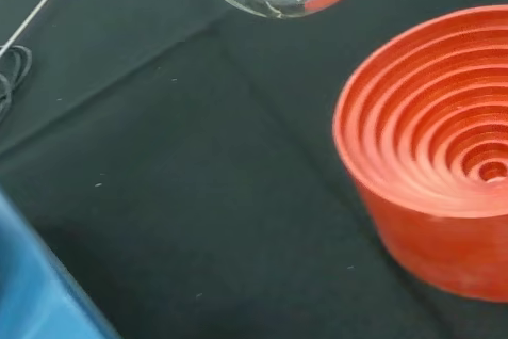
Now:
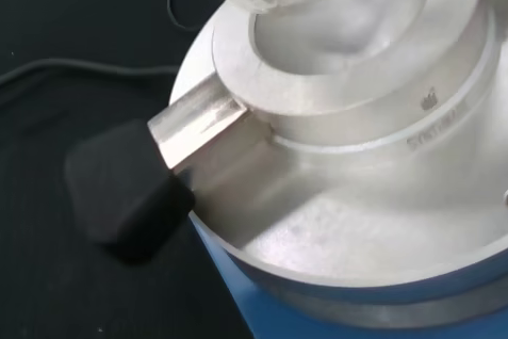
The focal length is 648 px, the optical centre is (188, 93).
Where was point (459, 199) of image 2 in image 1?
out of view
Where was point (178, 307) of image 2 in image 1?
out of view
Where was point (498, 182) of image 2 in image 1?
out of view
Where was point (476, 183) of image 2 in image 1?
out of view
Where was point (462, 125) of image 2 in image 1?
out of view
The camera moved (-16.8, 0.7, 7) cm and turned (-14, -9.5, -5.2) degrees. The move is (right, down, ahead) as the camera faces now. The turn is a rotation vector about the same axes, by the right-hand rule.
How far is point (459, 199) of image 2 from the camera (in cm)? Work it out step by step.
Match in image 1: out of view, so can't triangulate
Depth: about 16.0 cm
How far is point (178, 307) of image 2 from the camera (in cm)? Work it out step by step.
Match in image 1: out of view, so can't triangulate
Depth: about 29.4 cm
